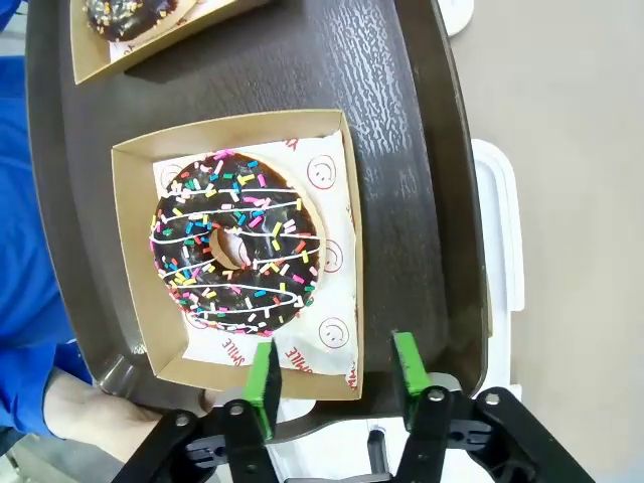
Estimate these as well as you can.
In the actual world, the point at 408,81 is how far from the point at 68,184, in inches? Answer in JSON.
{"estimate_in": 9.7}

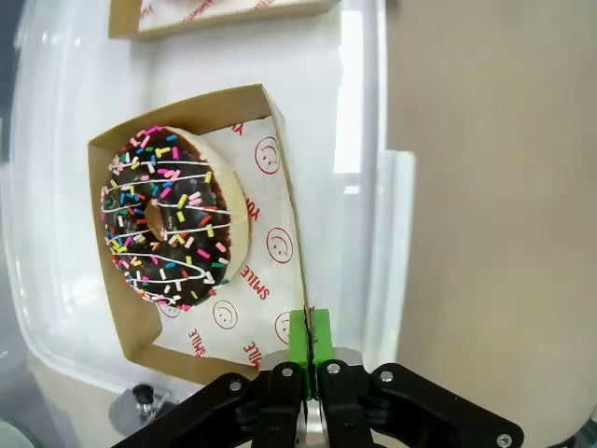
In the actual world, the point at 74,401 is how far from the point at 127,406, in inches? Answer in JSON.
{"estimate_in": 5.6}

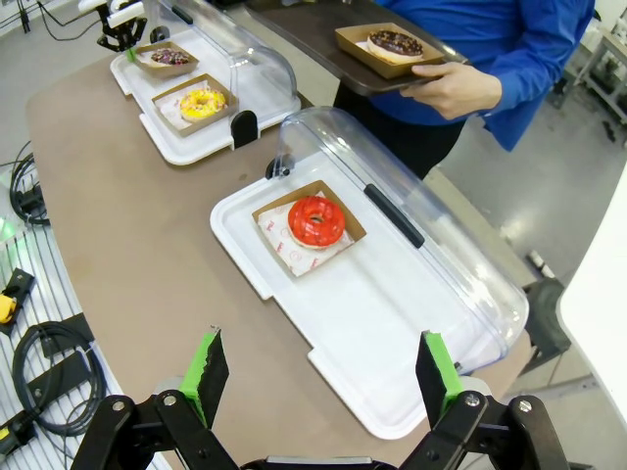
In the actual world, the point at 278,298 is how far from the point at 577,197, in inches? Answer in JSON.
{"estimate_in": 104.7}

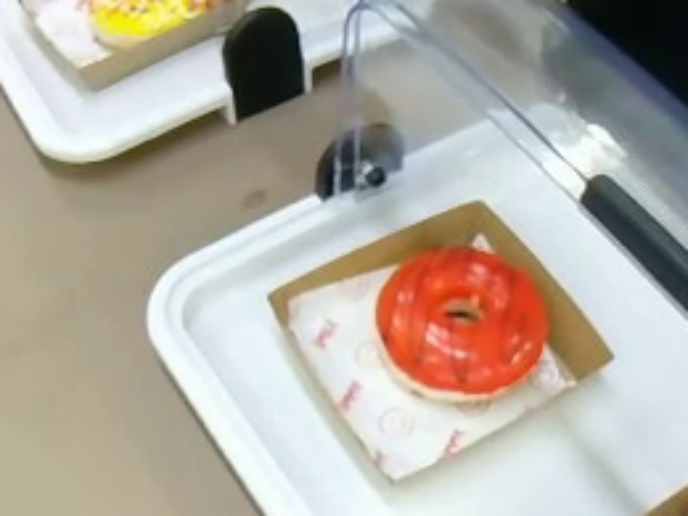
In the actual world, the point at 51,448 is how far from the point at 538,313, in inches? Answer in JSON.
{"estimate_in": 10.7}

